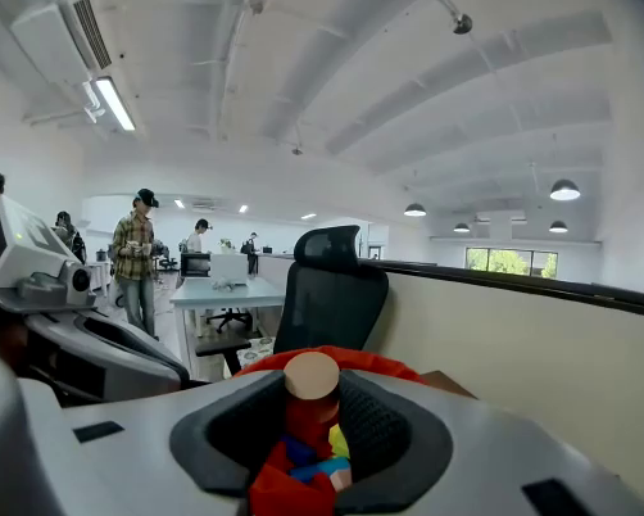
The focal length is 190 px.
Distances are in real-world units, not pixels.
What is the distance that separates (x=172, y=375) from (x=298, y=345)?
0.75m

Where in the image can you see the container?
[293, 507]

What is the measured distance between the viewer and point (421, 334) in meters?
0.53

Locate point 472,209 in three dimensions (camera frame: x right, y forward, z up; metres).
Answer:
(4.520, 4.990, 1.504)

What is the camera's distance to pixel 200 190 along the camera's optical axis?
11.575 ft

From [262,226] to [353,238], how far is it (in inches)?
181.52

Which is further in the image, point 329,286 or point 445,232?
point 445,232

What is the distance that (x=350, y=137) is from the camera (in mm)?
3704

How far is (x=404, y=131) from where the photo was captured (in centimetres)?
332.2

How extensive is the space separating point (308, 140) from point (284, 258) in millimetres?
3351

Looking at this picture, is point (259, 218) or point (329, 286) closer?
point (329, 286)

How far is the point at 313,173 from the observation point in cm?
441.4

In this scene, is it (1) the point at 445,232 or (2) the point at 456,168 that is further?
(1) the point at 445,232

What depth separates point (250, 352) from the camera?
3.445 feet

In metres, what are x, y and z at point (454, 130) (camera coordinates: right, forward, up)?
(2.513, 2.954, 2.450)

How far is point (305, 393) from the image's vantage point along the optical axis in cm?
9.2

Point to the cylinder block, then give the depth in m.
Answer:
(313, 376), 0.098 m

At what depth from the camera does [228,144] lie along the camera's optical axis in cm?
357.4

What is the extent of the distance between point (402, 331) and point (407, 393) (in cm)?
59.6
